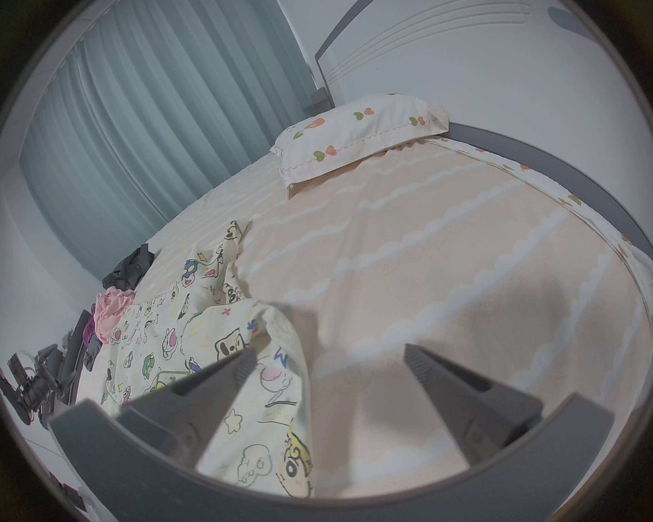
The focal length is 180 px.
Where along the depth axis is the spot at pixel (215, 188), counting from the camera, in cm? 91.5
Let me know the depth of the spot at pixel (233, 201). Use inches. 19.5
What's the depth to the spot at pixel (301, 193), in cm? 31.4
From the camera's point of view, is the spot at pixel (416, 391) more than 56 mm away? Yes
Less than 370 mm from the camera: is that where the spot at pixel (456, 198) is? Yes
